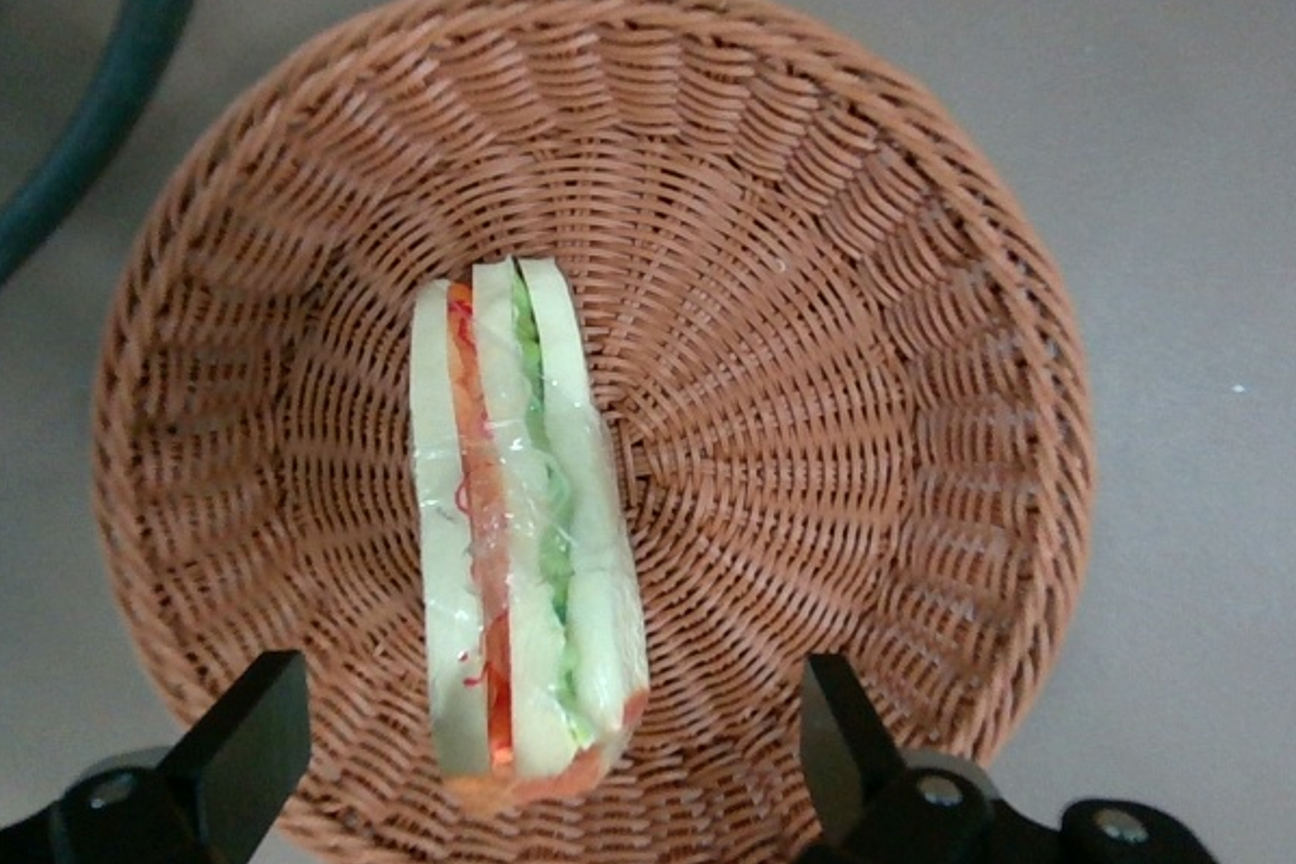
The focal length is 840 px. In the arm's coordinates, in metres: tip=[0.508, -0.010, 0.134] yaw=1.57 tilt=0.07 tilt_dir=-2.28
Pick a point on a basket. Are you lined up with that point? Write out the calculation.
Basket: pixel (831, 343)
Going straight down, the gripper lands at: (577, 605)
Error right in the picture ≈ 0.076 m
Error up in the picture ≈ 0.055 m
Picture right, in the arm's axes = (cos(yaw), sin(yaw)) = (cos(1.57), sin(1.57)) = (0.001, 1.000)
Picture up, in the arm's axes = (-sin(yaw), cos(yaw)) = (-1.000, 0.001)
Move = error right · picture right + error up · picture up = 0.076 · (0.001, 1.000) + 0.055 · (-1.000, 0.001) = (-0.055, 0.076) m
New position = tip + move = (0.508, -0.010) + (-0.055, 0.076) = (0.453, 0.066) m
Length of the move = √((-0.055)² + 0.076²) = 0.094 m
Lined up (within 0.02 m)? 0.094 ≥ 0.02, so no
